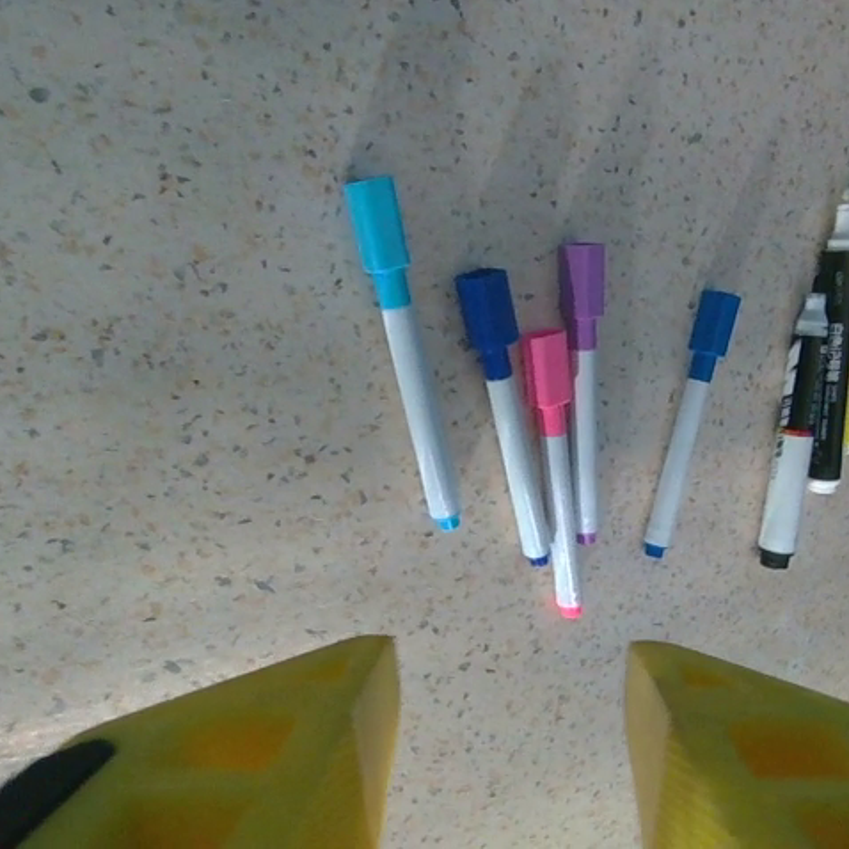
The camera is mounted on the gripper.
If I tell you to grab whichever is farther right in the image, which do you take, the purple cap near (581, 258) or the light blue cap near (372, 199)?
the purple cap

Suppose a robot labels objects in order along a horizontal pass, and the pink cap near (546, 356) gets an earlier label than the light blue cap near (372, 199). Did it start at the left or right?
right

